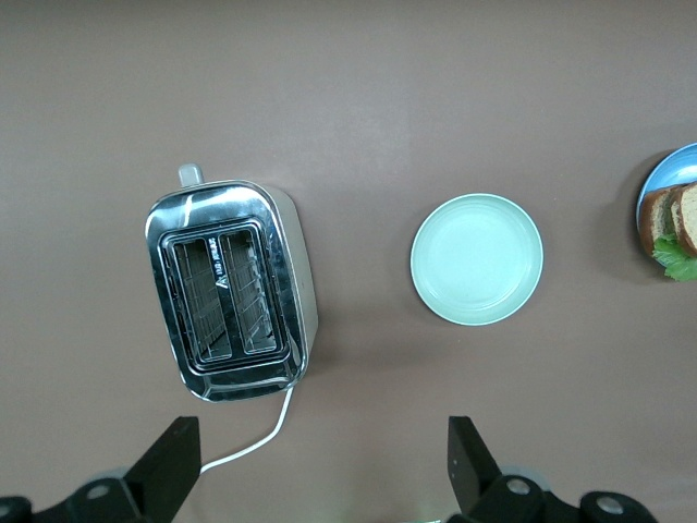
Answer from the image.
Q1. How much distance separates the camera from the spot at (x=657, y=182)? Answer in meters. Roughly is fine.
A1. Looks like 0.62 meters.

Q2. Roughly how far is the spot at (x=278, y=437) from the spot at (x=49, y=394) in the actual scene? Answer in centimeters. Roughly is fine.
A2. I get 38 centimeters.

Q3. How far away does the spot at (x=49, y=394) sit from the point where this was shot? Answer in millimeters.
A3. About 676 millimeters from the camera.

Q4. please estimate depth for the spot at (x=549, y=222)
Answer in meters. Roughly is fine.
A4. 0.64 meters or so.

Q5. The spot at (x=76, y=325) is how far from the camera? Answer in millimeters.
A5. Estimated at 659 millimeters.

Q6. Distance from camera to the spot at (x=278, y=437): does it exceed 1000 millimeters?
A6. No.

